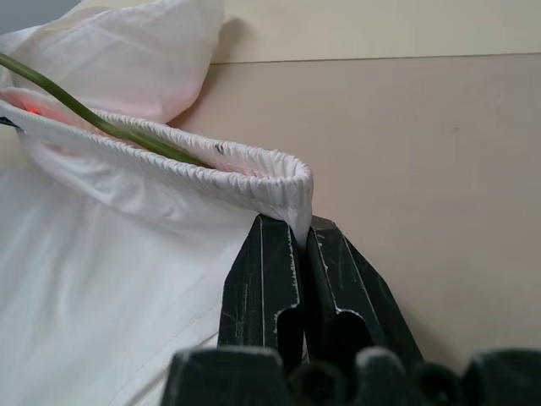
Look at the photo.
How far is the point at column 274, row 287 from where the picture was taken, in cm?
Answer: approximately 6.1 cm
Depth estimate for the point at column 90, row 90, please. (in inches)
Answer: approximately 10.6 in
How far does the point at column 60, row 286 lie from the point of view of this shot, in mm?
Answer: approximately 200 mm
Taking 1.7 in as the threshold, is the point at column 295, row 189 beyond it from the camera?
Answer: yep
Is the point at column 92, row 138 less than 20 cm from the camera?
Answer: yep
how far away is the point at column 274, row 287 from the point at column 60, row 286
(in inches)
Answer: approximately 7.5 in
